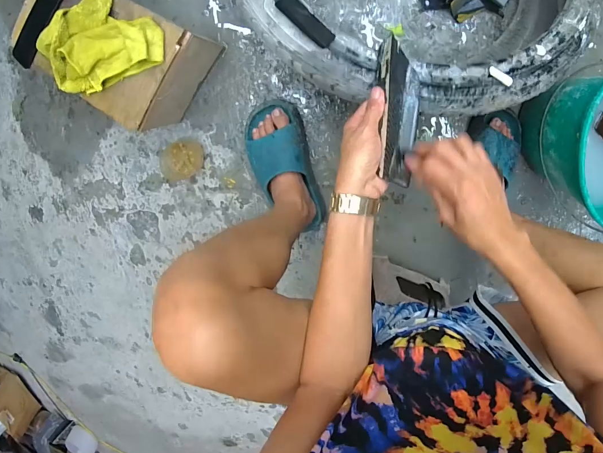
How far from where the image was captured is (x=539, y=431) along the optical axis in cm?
21.2

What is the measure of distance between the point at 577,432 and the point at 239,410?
0.967 metres

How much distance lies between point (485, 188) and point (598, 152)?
36.3 centimetres

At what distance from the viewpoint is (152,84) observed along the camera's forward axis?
467 millimetres

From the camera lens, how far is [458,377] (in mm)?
346

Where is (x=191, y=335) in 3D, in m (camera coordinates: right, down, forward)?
(-0.092, 0.087, 0.266)

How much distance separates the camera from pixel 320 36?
37.6cm

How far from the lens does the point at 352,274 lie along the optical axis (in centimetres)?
37.1

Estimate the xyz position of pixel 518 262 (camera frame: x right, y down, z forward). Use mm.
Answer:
(221, 38, 308)

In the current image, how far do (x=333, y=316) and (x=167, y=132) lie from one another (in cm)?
53.3

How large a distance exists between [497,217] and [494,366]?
0.184 metres

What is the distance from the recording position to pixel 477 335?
1.442ft

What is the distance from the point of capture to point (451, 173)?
31.8cm

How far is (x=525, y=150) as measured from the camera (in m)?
0.586

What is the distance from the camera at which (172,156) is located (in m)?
0.680

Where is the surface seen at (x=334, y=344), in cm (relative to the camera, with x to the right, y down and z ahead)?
(3.3, 12.5, 35.8)
